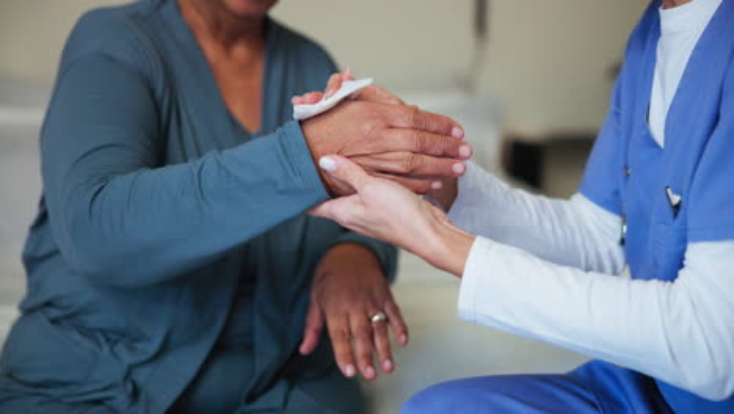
### The spot at column 297, row 289 is how far from the white tissue at column 330, row 101, in centimeters? Reply in plain English.
I get 30.4 cm.

### I'd like the distance from the camera to the spot at column 631, row 292. Report lengths in centimeters. Reply in plain English.
Depth: 86.2 cm.

### What distance is the spot at column 181, row 108 from the camera at, in centimeters? Reply in plain English.
Estimated at 113.6 cm.

### Which one's nearer, the spot at column 675, row 305 or the spot at column 297, row 289? Reply in plain English.
The nearer one is the spot at column 675, row 305.

### How far is the spot at column 675, row 305 away from the spot at column 631, row 292, in centimeters? Reply in plain English.
It comes to 3.6 cm.

### I need to know if the white tissue at column 330, row 101 is closer than 210 cm to the camera. (Y/N)
Y

